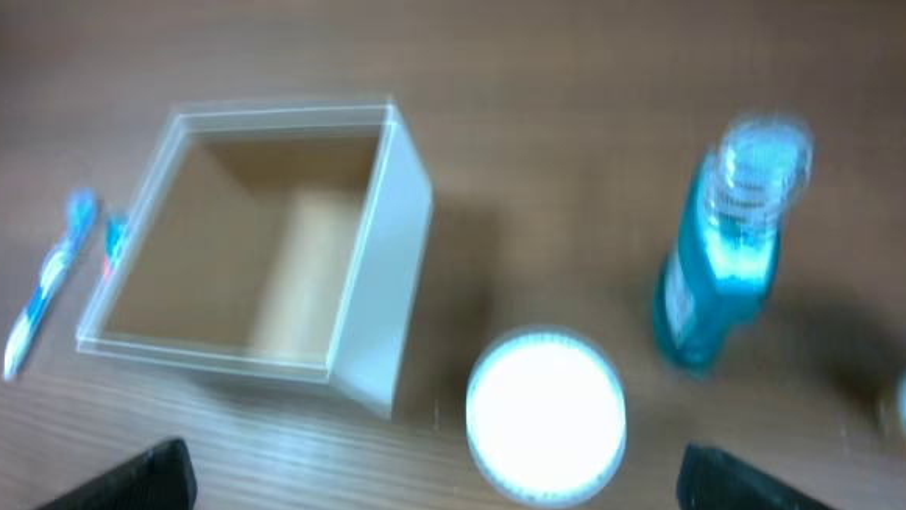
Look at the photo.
Tell me: is the container @ [258, 287] closer to or farther from the camera than the bottle @ [750, 181]?
farther
In the picture, is the bottle @ [750, 181] further left or further right than the container @ [258, 287]?
right
is the container @ [258, 287] down or up from the bottle @ [750, 181] in the frame
down
